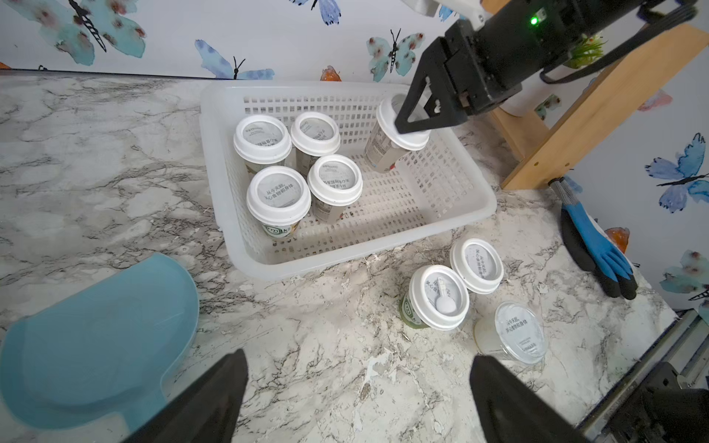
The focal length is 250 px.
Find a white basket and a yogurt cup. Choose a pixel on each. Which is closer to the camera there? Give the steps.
White basket: pixel (434, 194), depth ~ 40.9 cm
Yogurt cup: pixel (279, 192), depth ~ 27.7 cm
Comparison: 27.7 < 40.9
Closer to the camera: yogurt cup
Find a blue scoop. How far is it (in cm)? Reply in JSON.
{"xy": [87, 357], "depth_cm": 23.2}
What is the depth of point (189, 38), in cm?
42.8
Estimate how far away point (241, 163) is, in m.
0.327
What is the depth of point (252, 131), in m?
0.320
